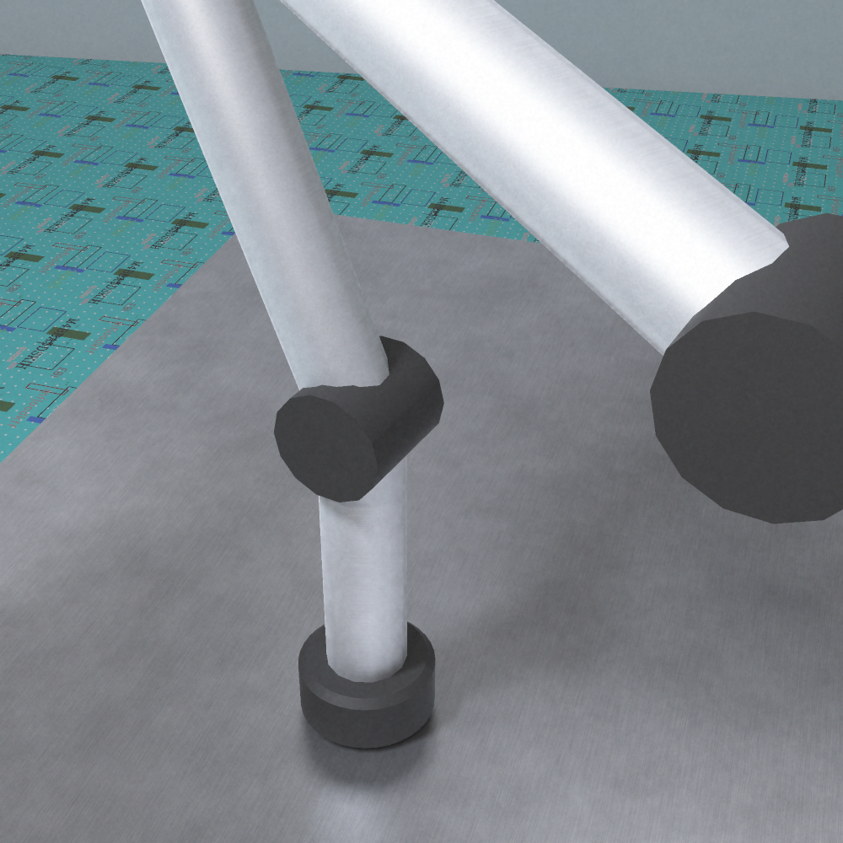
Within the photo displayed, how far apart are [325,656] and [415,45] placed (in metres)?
0.375

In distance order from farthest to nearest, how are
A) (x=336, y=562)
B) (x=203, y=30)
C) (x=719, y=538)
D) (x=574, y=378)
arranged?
(x=574, y=378), (x=719, y=538), (x=336, y=562), (x=203, y=30)

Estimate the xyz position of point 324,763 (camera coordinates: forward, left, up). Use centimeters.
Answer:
(63.6, 4.8, -17.1)

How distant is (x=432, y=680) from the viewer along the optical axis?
64.7cm

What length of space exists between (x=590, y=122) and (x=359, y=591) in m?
0.327

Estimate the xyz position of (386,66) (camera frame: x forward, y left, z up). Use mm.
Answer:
(361, 10, 101)

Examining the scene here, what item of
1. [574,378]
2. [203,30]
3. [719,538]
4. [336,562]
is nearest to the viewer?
[203,30]

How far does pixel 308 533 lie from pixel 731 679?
0.267 metres

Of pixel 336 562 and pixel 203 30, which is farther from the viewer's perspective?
pixel 336 562

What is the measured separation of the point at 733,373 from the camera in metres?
0.280

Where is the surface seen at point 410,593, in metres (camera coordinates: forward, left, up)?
(0.742, 0.006, -0.100)

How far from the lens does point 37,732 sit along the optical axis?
65.2cm

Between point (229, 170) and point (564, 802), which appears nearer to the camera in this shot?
point (229, 170)

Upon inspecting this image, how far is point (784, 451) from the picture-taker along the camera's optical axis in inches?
11.16

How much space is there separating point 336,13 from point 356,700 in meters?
0.360

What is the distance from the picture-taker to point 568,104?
12.91 inches

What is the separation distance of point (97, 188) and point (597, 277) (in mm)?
2992

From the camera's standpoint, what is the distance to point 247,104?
0.500m

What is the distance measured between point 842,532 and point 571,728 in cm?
24.6

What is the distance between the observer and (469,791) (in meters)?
0.622

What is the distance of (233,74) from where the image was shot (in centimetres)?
49.6

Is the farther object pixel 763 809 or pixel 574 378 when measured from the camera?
pixel 574 378

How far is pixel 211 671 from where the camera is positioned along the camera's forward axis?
68.9 centimetres
